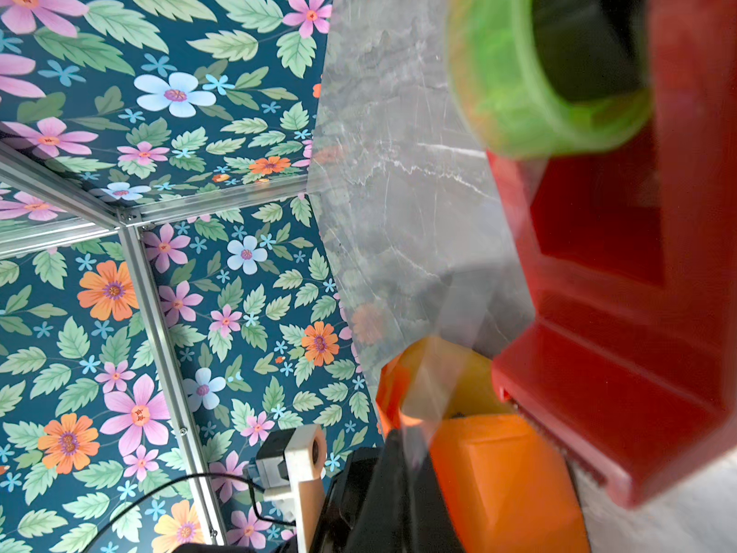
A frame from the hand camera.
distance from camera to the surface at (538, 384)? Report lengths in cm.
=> 8.1 cm
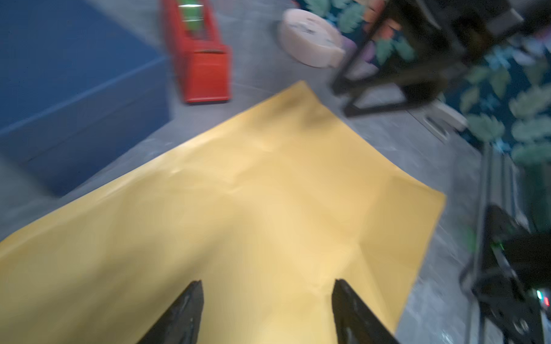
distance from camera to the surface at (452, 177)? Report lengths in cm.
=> 36.8 cm
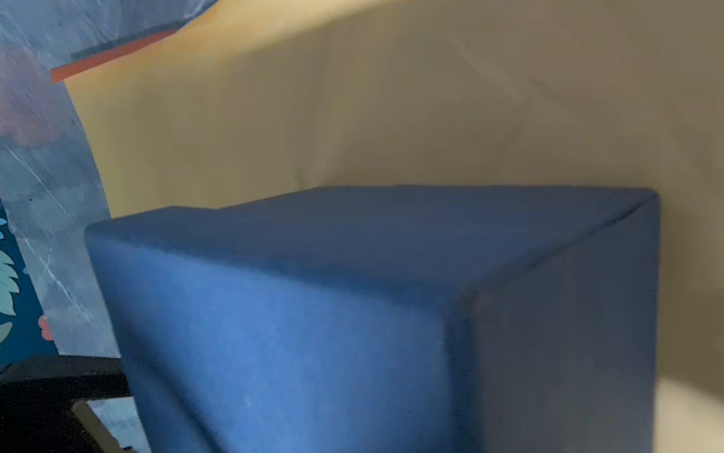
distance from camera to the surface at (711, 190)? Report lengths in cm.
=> 9.0 cm
